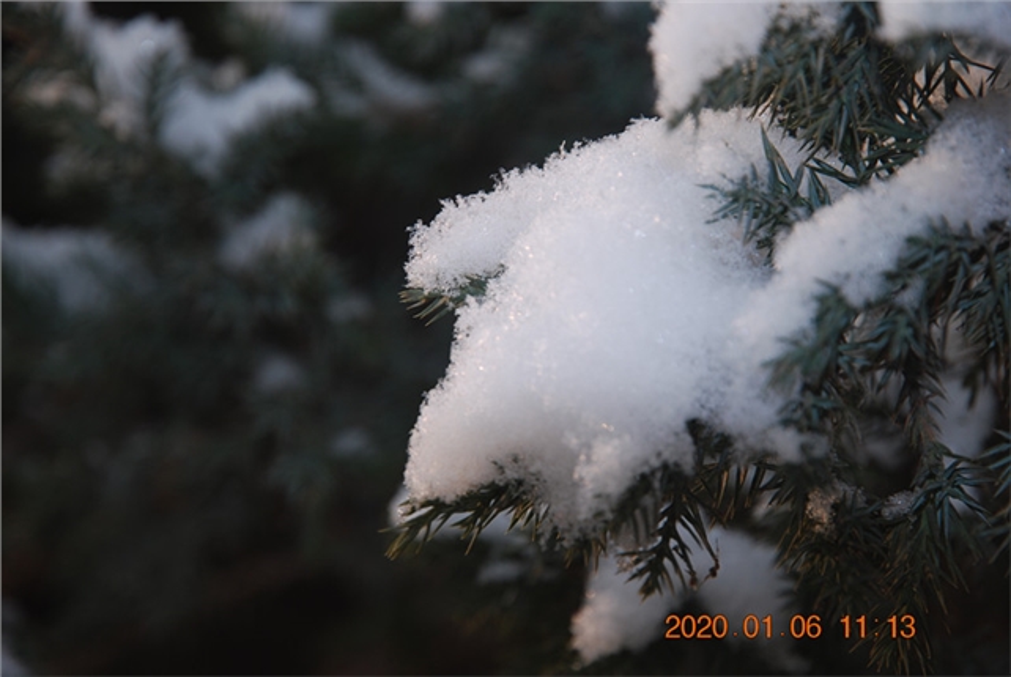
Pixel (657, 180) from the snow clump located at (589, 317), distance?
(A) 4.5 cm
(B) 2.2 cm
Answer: (A) 4.5 cm
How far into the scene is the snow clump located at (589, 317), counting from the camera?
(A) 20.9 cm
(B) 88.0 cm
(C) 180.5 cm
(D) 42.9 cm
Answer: (A) 20.9 cm
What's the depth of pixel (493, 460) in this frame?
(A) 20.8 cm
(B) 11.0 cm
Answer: (A) 20.8 cm
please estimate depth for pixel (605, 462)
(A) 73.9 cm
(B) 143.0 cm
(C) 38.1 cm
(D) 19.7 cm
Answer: (D) 19.7 cm
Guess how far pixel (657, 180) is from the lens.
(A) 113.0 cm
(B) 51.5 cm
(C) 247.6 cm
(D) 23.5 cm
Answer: (D) 23.5 cm
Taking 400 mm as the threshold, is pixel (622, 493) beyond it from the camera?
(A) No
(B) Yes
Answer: (A) No
